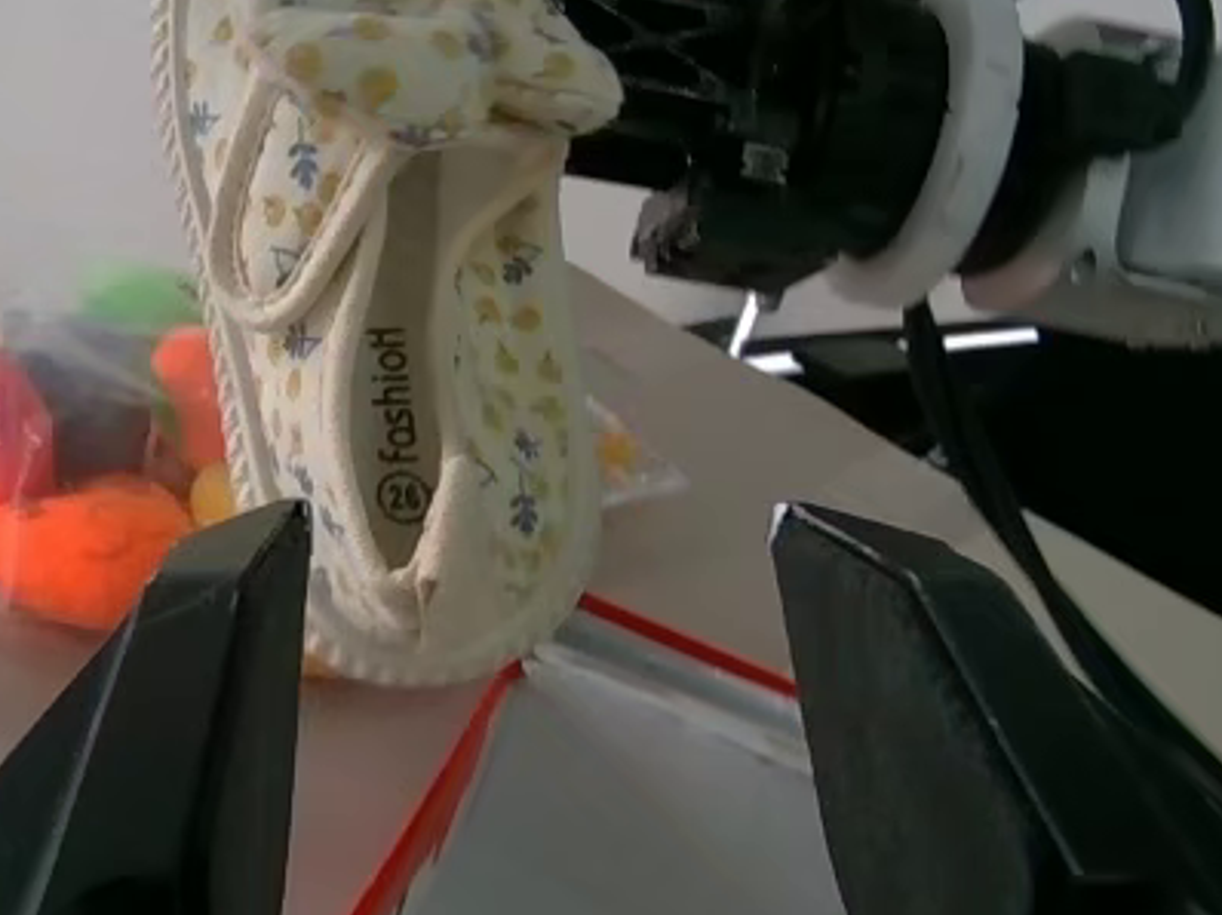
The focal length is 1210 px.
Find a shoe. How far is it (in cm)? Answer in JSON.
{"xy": [373, 90], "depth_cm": 18.1}
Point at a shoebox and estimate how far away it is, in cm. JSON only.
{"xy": [600, 766], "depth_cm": 34.9}
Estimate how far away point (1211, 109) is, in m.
0.233
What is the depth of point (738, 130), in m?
0.228
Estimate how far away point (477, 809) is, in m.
0.332
